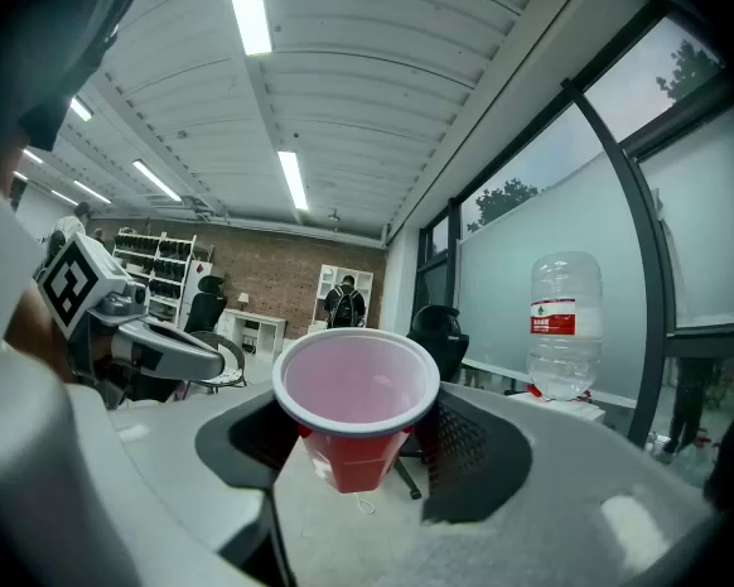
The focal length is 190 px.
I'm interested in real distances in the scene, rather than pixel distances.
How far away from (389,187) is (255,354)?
3.438 m

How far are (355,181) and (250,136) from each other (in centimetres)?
141.2

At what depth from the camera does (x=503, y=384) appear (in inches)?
46.61

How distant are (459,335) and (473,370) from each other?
2.912ft

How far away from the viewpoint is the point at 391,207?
2.885m

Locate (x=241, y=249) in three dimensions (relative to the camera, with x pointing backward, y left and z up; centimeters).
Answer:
(-335.9, 252.8, 89.2)

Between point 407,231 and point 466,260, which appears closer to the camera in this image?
point 466,260

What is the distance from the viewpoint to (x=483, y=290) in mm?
1504

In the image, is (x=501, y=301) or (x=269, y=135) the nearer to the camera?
(x=501, y=301)

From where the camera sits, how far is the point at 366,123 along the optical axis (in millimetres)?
1465

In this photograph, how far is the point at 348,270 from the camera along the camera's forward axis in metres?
3.512

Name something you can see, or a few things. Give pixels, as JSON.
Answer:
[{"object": "red cup", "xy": [355, 413]}]

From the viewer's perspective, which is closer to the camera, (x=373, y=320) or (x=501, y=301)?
(x=501, y=301)

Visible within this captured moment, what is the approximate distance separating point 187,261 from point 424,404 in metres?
4.196

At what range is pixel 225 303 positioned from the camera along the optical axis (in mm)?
1577

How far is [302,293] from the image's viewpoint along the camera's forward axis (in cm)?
347.2

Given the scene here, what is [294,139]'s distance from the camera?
1.691 meters

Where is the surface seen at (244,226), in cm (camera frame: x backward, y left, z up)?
(-326.1, 243.8, 133.4)
